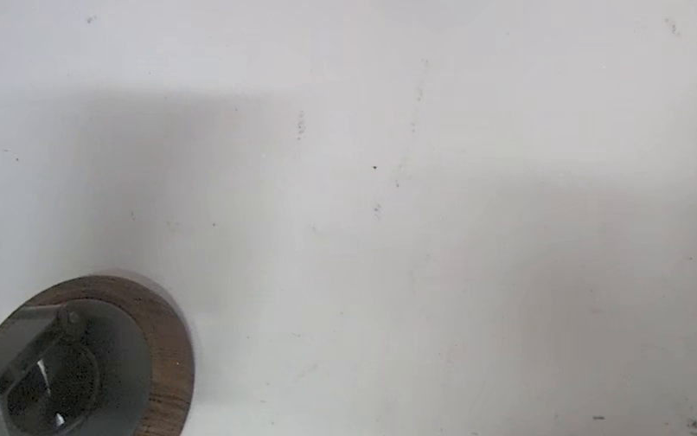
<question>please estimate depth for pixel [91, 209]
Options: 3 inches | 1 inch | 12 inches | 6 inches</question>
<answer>12 inches</answer>
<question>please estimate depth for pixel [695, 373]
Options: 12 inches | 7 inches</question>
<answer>7 inches</answer>
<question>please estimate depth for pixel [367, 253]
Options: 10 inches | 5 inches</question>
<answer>10 inches</answer>
